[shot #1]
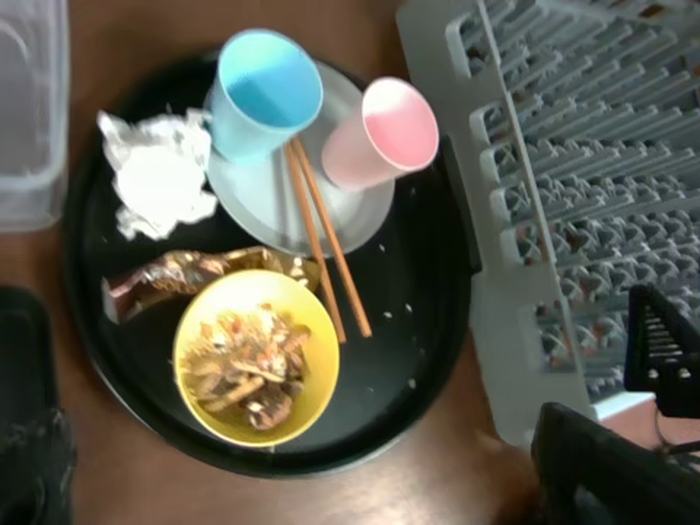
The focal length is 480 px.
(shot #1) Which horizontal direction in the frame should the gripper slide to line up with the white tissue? left
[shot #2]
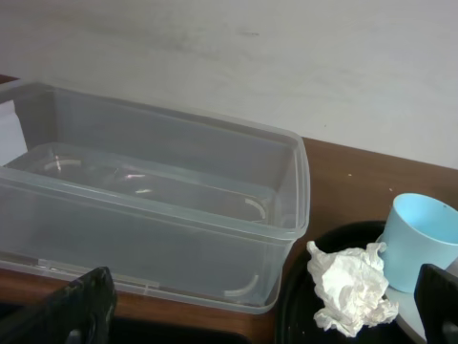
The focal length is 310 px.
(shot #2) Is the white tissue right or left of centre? right
